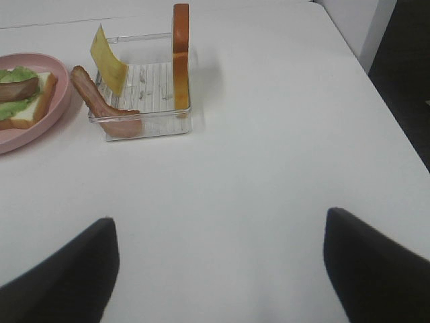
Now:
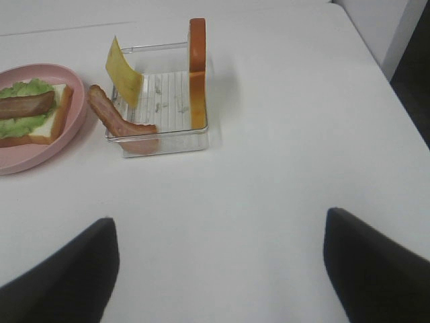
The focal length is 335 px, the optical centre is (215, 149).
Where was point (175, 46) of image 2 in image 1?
[159, 36]
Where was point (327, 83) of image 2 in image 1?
[307, 74]
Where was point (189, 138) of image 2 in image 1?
[172, 122]
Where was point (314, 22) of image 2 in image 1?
[295, 19]
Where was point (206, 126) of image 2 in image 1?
[189, 107]
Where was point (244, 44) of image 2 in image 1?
[227, 38]
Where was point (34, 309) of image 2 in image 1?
on the gripper
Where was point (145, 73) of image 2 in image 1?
[130, 64]
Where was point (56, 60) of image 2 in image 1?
[41, 51]
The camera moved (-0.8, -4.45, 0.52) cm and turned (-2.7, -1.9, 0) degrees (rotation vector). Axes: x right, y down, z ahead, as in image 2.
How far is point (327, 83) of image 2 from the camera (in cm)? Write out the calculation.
Same point in image 1: (307, 74)
Lens distortion: small
With the camera's turn undone = (307, 74) rotated by (2.7, 1.9, 0) degrees = (320, 56)
Parallax in y = 56 − 83 = -27 px
Pixels from centre = 56 − 149 = -93 px
Depth = (focal length × move down − pixels from centre × move ahead) / parallax = (335 × (-4.45) − (-93) × 0.52) / (-27) = (-1490.75 − (-48.36)) / (-27) = -1442.39 / (-27) = 53.4 cm
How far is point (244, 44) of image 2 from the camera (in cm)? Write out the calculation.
Same point in image 1: (227, 38)
Lens distortion: small
With the camera's turn undone = (227, 38) rotated by (2.7, 1.9, 0) degrees = (238, 20)
Parallax in y = 20 − 44 = -24 px
Pixels from centre = 20 − 149 = -129 px
Depth = (focal length × move down − pixels from centre × move ahead) / parallax = (335 × (-4.45) − (-129) × 0.52) / (-24) = (-1490.75 − (-67.08)) / (-24) = -1423.67 / (-24) = 59.3 cm
